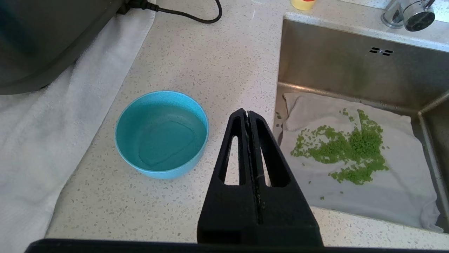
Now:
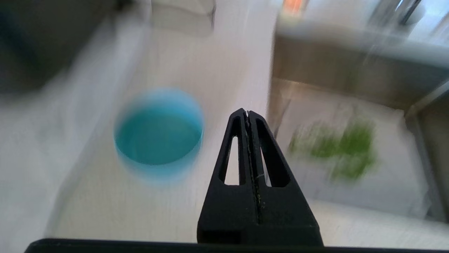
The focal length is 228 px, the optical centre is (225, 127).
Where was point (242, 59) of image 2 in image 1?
[248, 61]
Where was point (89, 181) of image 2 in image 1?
[90, 182]
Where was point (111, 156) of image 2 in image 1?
[113, 156]
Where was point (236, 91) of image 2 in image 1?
[242, 93]
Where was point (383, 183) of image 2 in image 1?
[389, 190]
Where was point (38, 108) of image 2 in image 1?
[40, 106]
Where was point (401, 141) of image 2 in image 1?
[408, 147]
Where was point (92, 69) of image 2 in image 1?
[96, 67]
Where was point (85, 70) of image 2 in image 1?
[89, 68]
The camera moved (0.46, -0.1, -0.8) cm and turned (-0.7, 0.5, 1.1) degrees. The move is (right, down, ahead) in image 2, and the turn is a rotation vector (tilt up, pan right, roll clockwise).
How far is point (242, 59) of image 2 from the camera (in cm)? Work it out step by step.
Same point in image 1: (248, 61)
Lens distortion: small
Without the rotation = (248, 61) rotated by (0.7, -0.5, -1.1) degrees = (245, 58)
Shift in x = 245 - 242 = 3 px, too small to triangulate
Depth ≈ 43.6 cm
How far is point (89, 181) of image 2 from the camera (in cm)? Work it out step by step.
Same point in image 1: (90, 182)
Lens distortion: small
Without the rotation = (90, 182) rotated by (0.7, -0.5, -1.1) degrees = (89, 182)
Shift in y = 182 - 181 = 1 px, too small to triangulate
Depth ≈ 31.0 cm
